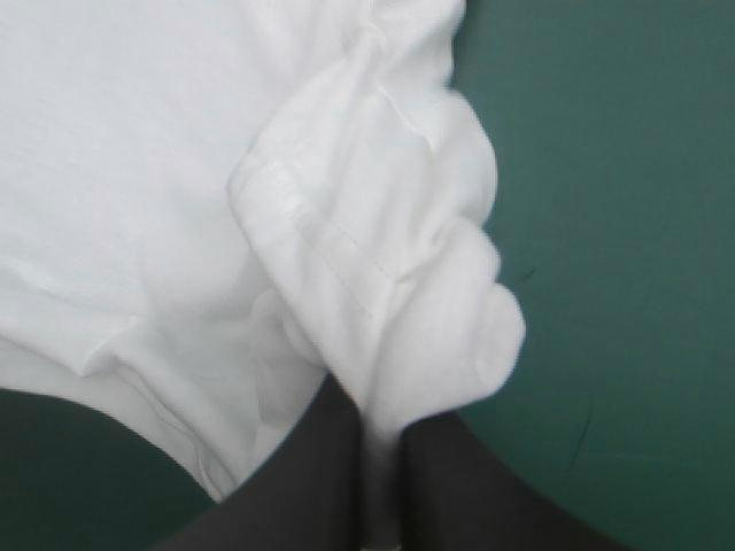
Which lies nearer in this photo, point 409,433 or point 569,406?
point 409,433

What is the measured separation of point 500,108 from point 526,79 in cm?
1.7

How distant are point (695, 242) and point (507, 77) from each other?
11.1cm

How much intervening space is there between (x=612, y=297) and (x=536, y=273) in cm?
3.5

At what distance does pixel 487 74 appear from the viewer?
0.257m

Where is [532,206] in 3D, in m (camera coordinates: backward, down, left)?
(-0.259, -0.020, -0.076)

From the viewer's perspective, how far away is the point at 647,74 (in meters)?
0.251

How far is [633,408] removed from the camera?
10.18 inches

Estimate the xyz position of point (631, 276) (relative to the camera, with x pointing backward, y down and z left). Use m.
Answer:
(-0.257, 0.012, -0.119)

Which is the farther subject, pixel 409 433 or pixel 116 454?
pixel 116 454

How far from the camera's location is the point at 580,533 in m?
0.061

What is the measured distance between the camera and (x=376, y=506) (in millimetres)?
104

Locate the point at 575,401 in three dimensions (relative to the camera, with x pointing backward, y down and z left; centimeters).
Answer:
(-26.1, 7.0, -9.6)

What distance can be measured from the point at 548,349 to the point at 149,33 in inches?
9.02

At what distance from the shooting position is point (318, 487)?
7.3 centimetres

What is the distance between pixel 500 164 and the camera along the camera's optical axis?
25.9 centimetres

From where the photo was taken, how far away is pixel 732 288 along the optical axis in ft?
0.830

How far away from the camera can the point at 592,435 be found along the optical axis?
26.1 cm

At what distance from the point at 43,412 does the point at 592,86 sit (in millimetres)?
300

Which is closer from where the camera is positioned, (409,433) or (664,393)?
(409,433)

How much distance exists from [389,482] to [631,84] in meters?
0.220
